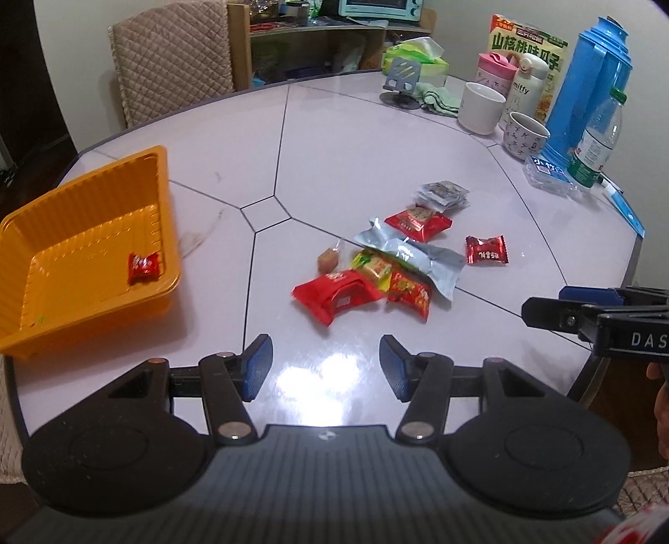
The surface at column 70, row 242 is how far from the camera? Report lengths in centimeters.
Around 30.7 cm.
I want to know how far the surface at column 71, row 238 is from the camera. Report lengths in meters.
Around 0.312 m.
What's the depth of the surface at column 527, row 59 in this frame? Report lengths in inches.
Around 16.1 in.
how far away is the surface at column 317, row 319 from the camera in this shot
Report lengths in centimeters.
Around 27.6 cm.
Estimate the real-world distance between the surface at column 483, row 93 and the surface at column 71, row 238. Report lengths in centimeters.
Around 74.3 cm.
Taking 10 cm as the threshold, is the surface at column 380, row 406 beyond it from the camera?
Yep.
